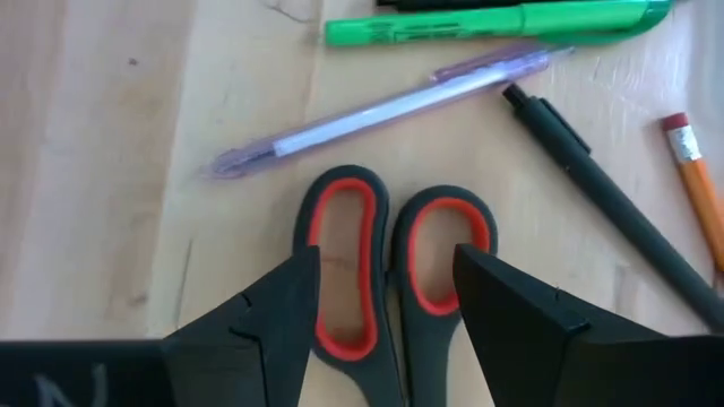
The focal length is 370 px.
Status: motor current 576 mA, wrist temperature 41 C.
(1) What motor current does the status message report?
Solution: The reported motor current is 576 mA.
(2) Does the gap between the lens and the purple pen near <385, 107> exceed 70 millimeters? Write 1 for yes and 0 for no.
Solution: 1
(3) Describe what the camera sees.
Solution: A pair of scissors with black and red handles lies between two dark gripper fingers at the bottom of the view. Around it are a clear purple pen, a green marker or highlighter, a dark pen and an orange pencil with an eraser. Part of another black item shows at the top edge.
(4) Relative to the spot at pixel <67, 167>, how far back does the spot at pixel <653, 288> sit? Roughly is fine.
Solution: ~22 millimeters.
(5) Range to the red-handled scissors near <404, 269>? Roughly is fine.
Solution: ~126 millimeters.
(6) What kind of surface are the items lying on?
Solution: They are lying on a light, wood-look surface.
(7) Tell me the distance from the viewpoint to the spot at pixel <532, 201>. Roughly is fine.
Solution: ~142 millimeters.
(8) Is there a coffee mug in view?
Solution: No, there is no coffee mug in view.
